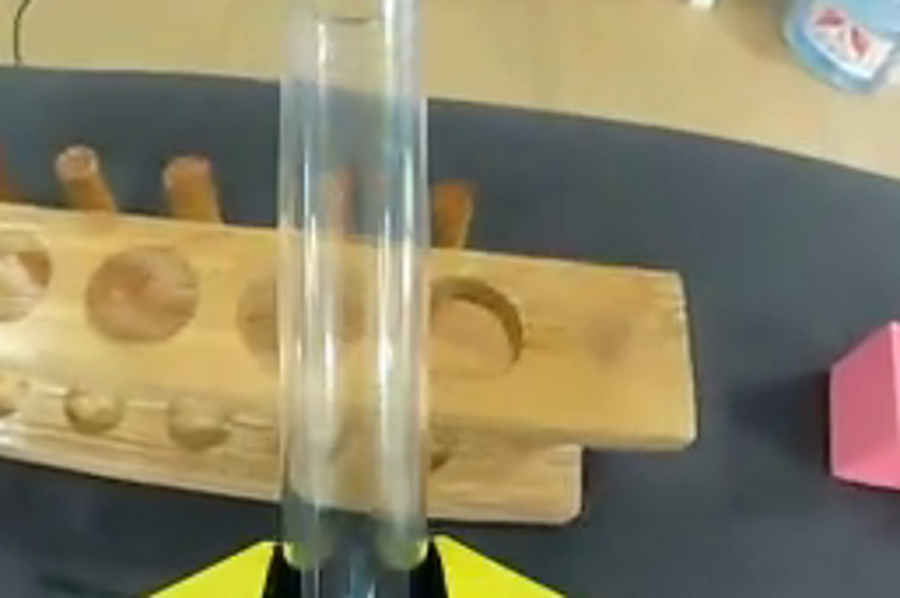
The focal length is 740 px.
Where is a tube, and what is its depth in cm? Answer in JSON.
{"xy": [351, 113], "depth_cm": 10.4}
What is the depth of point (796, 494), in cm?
20.6
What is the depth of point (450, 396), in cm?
12.7
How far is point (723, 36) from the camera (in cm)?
142.1
